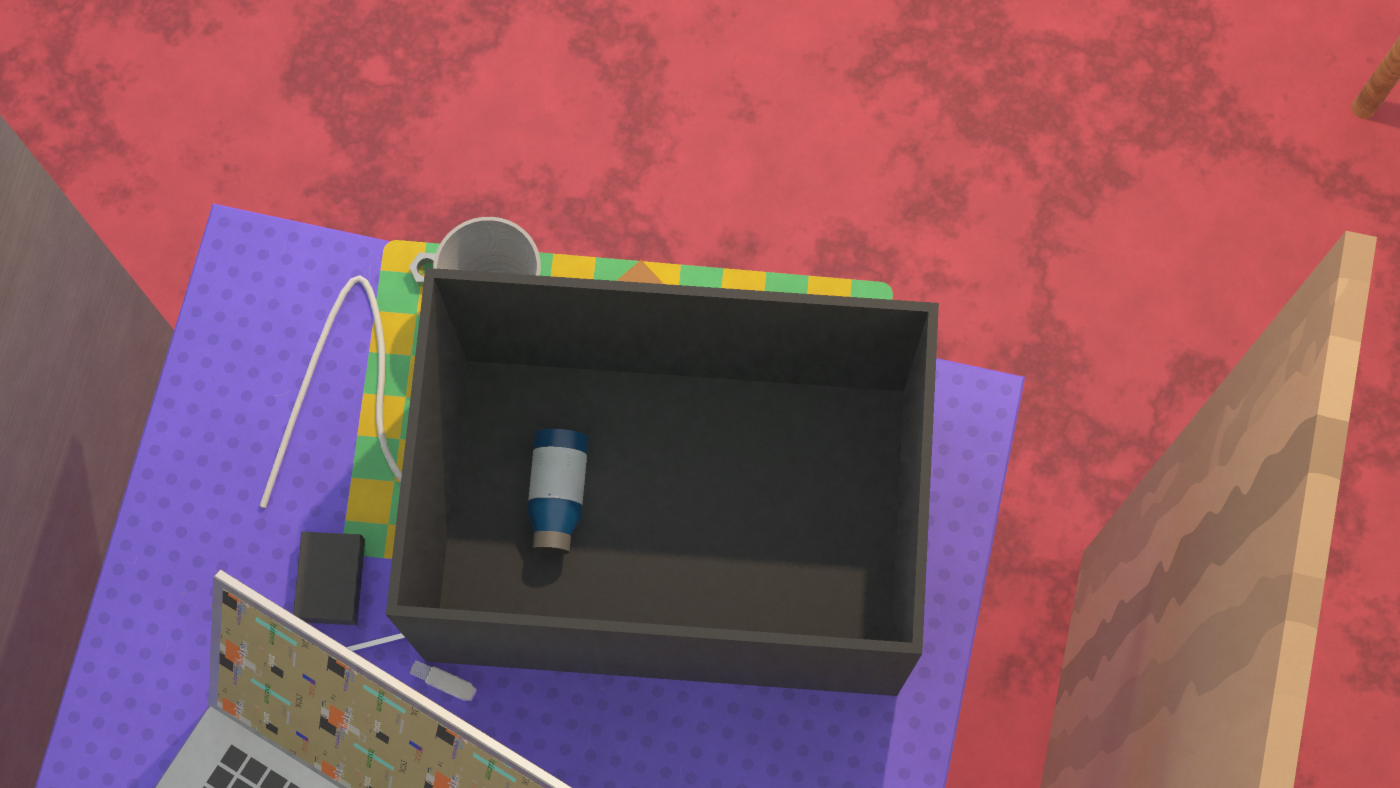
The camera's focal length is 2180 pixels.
I want to know how far the box at (329, 578) is from the camera.
Around 1.75 m.
So how far away from us is the plug at (444, 681) in this picture?
Around 1.73 m.
What's the camera depth reading for pixel (752, 431)?
Around 1.80 m.
Tell me how far into the scene pixel (373, 485) sits, measured from the camera.
Around 1.79 m.
Which is at a greater distance from the camera, pixel (899, 620) or pixel (343, 120)?
Pixel (343, 120).
From where this photo was taken, how far away is pixel (806, 311)?
Around 1.62 m.
How much distance separates the camera from pixel (773, 603)?
Around 1.76 m.
How far away from the viewer does pixel (449, 366) sit?
Around 1.72 m.
